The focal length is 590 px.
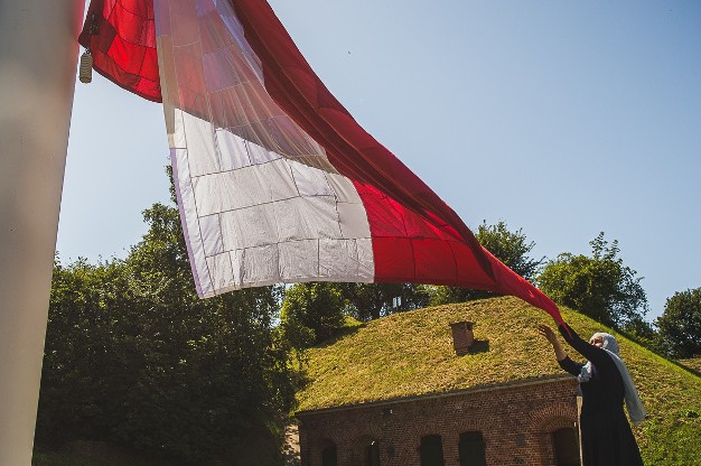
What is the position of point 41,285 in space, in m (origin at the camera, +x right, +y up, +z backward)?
(-1.78, -0.30, -3.26)

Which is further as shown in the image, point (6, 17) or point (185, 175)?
point (185, 175)

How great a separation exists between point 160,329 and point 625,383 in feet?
64.7

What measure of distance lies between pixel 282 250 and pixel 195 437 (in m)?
18.4

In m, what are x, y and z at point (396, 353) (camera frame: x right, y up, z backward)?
(1.86, -4.90, -23.82)

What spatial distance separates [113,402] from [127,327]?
2.77m

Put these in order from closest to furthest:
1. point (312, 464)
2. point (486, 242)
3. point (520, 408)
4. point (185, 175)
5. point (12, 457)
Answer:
point (12, 457), point (185, 175), point (520, 408), point (312, 464), point (486, 242)

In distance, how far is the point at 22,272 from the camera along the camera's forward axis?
3157mm

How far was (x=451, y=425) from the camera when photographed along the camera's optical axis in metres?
19.1

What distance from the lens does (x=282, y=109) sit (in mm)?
4759

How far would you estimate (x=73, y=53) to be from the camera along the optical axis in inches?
151

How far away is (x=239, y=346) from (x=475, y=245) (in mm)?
19524

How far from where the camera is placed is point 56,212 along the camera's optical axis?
345 cm

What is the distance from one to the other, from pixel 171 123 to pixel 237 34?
899mm

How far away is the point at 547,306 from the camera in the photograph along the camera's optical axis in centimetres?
534

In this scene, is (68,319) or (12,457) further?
(68,319)

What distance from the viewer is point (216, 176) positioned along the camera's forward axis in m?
4.83

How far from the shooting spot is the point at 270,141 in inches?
197

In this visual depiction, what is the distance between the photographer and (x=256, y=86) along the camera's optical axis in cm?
482

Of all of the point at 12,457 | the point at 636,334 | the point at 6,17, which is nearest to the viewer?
the point at 12,457

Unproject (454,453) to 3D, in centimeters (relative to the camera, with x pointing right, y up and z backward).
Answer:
(333, -713, -1895)

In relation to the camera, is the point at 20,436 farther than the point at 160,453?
No

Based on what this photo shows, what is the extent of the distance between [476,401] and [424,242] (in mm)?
15032
